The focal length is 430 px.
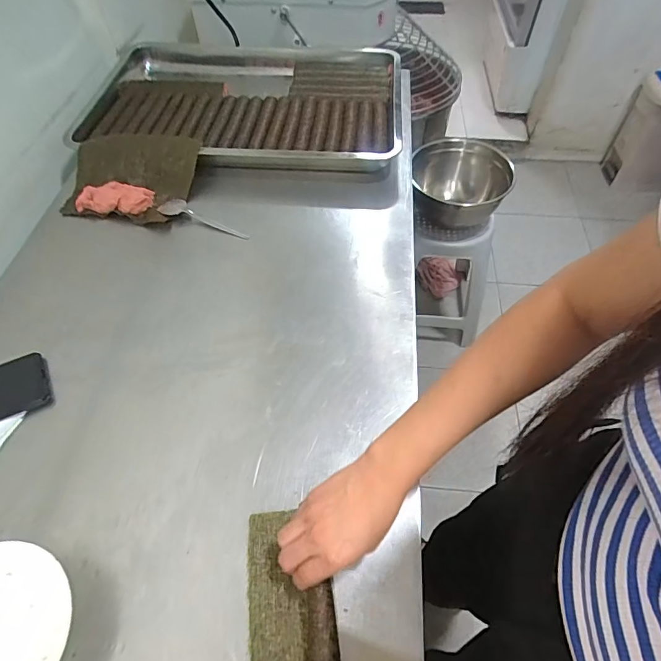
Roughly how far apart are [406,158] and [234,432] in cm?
58.0

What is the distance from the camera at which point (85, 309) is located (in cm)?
59.6

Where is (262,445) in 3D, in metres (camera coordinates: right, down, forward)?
(-0.076, 0.130, 0.480)

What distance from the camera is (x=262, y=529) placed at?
0.423 metres

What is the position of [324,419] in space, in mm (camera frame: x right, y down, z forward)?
(-7, 104, 498)

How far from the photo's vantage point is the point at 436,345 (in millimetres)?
1474

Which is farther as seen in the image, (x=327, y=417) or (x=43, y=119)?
(x=43, y=119)

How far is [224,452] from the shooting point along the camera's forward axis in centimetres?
47.7

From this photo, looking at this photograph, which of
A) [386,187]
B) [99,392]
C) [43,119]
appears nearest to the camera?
[99,392]

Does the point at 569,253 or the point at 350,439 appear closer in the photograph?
the point at 350,439

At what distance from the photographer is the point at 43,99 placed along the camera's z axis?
791 mm

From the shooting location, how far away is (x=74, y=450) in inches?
18.80

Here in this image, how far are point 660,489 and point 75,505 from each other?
49.7 centimetres

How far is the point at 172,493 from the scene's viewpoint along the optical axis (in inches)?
17.83

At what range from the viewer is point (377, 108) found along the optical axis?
2.724 ft

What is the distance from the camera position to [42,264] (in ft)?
2.088

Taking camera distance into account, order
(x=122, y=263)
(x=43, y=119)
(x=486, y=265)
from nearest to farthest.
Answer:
1. (x=122, y=263)
2. (x=43, y=119)
3. (x=486, y=265)

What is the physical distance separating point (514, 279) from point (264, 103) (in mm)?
1225

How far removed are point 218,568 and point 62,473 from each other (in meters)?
0.202

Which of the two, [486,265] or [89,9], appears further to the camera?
[486,265]

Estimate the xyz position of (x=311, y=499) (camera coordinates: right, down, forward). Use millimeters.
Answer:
(-17, 151, 380)

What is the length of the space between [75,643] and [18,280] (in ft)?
1.576

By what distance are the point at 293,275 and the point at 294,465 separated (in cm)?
28.1
